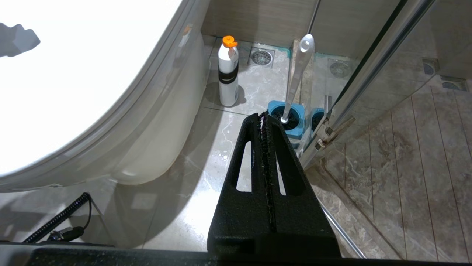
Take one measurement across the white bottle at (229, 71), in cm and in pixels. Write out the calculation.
Physical size ≈ 5.4 cm
Edges: (218, 71), (237, 71)
Apparent size = 237 − 218 = 19 px
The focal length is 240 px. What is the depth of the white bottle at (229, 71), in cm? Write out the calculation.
Depth = focal length × physical size / apparent size = 240 × 5.4 / 19 = 68.2 cm
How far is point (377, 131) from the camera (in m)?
0.779
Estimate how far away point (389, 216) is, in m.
0.648
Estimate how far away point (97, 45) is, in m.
0.364
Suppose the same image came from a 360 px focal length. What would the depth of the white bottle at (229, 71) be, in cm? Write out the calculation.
Depth = focal length × physical size / apparent size = 360 × 5.4 / 19 = 102.3 cm
